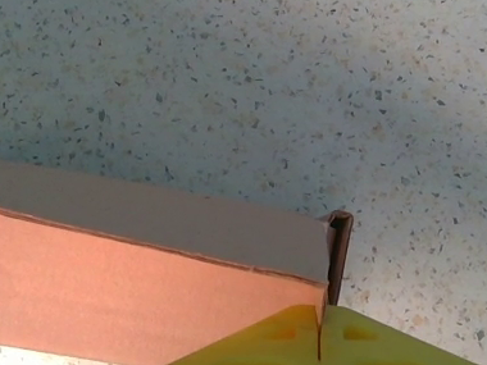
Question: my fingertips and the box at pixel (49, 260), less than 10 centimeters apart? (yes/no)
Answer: Yes.

